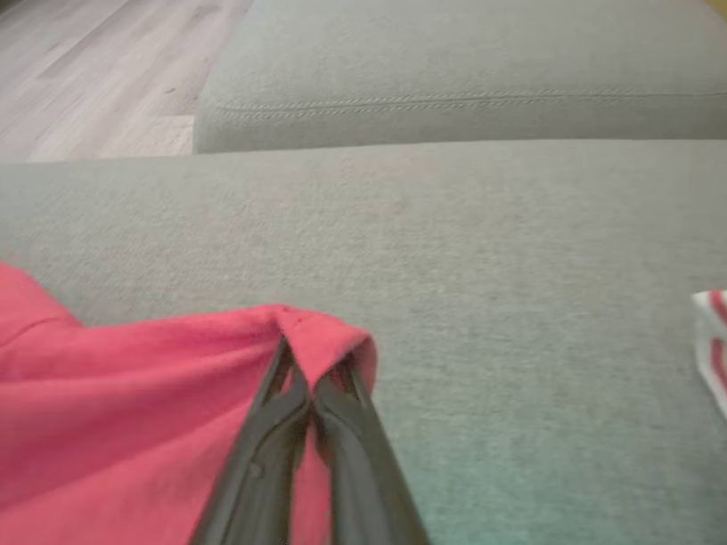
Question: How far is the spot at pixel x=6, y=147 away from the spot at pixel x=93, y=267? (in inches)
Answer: Approximately 48.7in

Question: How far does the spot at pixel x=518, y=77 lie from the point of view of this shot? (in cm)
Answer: Approximately 40.2cm

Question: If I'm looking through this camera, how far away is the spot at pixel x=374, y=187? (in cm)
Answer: Approximately 25.4cm

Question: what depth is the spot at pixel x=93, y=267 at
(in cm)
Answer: Approximately 20.9cm

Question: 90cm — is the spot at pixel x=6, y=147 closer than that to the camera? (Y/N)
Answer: N

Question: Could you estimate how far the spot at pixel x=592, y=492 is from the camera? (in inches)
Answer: Approximately 5.3in

